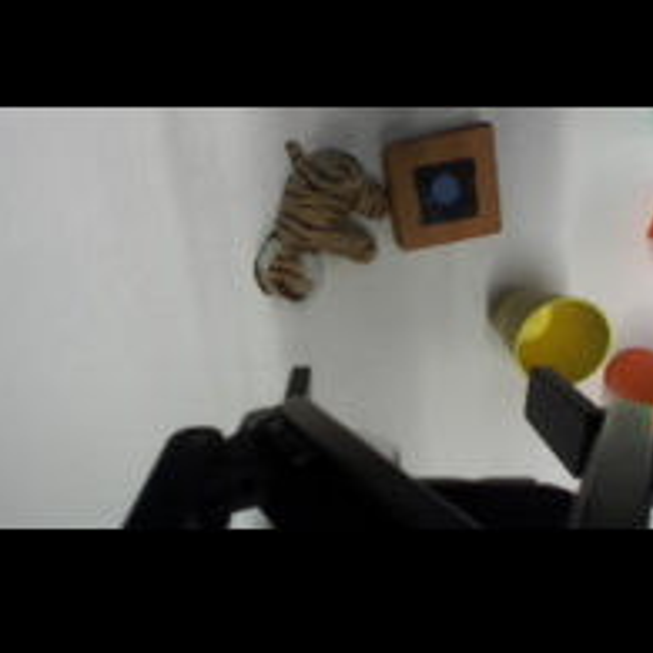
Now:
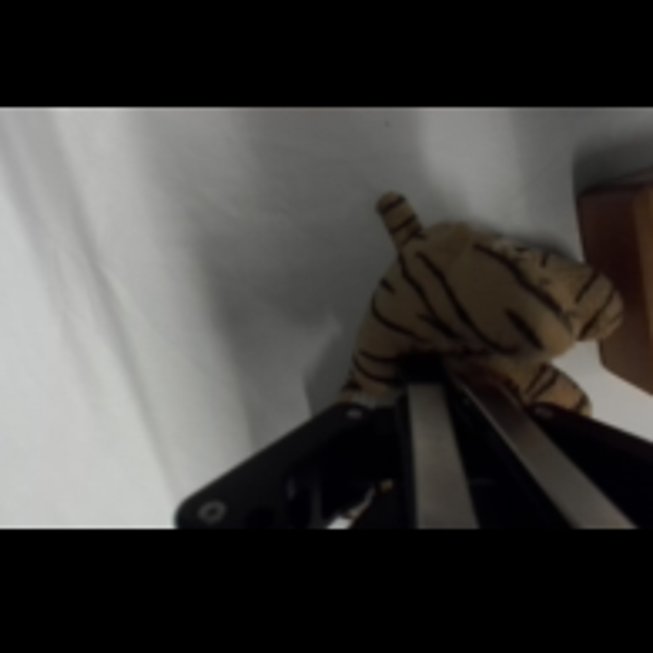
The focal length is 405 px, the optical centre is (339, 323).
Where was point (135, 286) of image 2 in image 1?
[166, 172]
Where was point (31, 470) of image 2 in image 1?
[107, 262]
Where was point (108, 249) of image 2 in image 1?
[155, 152]
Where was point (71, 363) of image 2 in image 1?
[132, 208]
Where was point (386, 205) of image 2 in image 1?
[289, 145]
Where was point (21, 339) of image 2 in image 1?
[109, 193]
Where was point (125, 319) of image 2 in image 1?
[160, 188]
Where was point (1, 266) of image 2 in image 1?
[104, 155]
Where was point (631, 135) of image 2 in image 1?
[407, 123]
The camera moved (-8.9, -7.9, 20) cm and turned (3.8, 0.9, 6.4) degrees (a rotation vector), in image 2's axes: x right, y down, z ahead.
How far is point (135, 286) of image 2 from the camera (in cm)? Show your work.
In image 1: (166, 172)
Lens distortion: small
With the camera's turn undone = (166, 172) rotated by (-3.8, -0.9, -6.4) degrees = (148, 221)
Parallax in y = 221 - 286 = -65 px
Pixels from centre = 221 - 323 = -102 px
Depth = (focal length * move down - pixels from centre * move ahead) / parallax = (405 * (-7.9) - (-102) * 20) / (-65) = (-3199.5 - (-2040)) / (-65) = -1159.5 / (-65) = 17.8 cm
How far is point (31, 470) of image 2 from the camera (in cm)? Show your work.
In image 1: (107, 262)
Lens distortion: small
With the camera's turn undone = (107, 262) rotated by (-3.8, -0.9, -6.4) degrees = (96, 315)
Parallax in y = 315 - 470 = -155 px
Pixels from centre = 315 - 323 = -8 px
Depth = (focal length * move down - pixels from centre * move ahead) / parallax = (405 * (-7.9) - (-8) * 20) / (-155) = (-3199.5 - (-160)) / (-155) = -3039.5 / (-155) = 19.6 cm
